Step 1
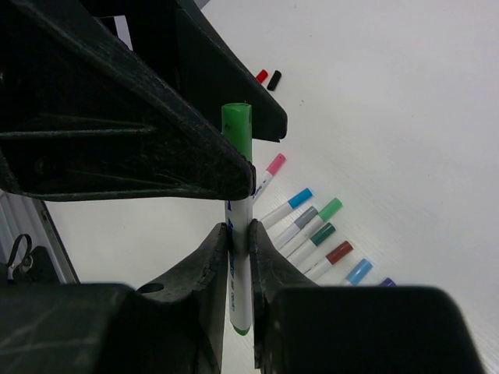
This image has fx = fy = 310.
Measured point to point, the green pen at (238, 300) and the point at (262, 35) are 47.2 centimeters apart.
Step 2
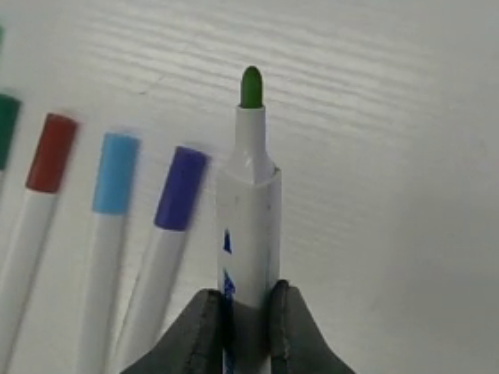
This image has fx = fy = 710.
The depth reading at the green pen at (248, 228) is 13.4 centimeters.
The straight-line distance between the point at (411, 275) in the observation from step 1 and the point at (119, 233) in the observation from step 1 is 39.6 centimeters.
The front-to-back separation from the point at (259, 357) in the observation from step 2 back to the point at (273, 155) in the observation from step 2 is 14.8 centimeters.
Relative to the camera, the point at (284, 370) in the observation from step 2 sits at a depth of 9.6 centimeters.
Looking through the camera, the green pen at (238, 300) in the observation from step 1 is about 15.0 centimeters away.
